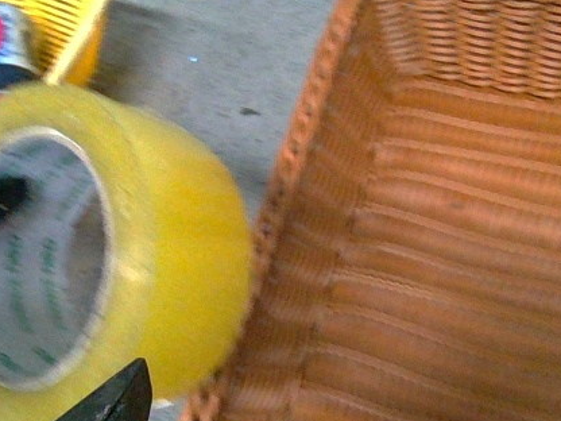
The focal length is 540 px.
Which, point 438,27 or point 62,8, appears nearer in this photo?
point 438,27

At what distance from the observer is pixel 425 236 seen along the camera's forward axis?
11.98 inches

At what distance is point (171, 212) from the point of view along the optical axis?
0.166m

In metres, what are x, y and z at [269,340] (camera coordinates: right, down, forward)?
(-0.006, 0.065, 0.265)

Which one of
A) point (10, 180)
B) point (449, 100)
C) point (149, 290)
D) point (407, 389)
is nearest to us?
point (149, 290)

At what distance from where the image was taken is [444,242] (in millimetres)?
301

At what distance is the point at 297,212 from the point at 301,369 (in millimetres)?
85

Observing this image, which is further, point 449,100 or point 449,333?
point 449,100

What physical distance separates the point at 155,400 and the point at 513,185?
0.763 feet

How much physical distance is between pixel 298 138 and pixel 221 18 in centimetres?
17.9

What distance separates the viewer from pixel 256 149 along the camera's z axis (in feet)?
1.199

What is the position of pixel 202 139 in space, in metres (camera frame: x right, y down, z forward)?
(-0.053, -0.048, 0.379)

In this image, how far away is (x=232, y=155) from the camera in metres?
0.367

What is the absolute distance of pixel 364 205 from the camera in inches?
12.60

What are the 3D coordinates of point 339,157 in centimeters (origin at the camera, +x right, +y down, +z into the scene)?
(3.4, -3.0, 30.6)

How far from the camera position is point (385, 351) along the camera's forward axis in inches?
11.16

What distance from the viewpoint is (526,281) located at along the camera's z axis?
0.927ft

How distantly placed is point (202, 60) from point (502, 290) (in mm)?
264

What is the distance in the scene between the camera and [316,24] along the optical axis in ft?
1.303

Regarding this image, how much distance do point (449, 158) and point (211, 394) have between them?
0.193 m

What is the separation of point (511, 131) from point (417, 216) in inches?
3.09

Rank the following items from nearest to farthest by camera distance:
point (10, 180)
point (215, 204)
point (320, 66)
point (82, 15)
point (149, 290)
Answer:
point (149, 290) → point (215, 204) → point (10, 180) → point (320, 66) → point (82, 15)

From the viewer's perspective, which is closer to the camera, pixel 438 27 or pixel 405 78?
pixel 438 27
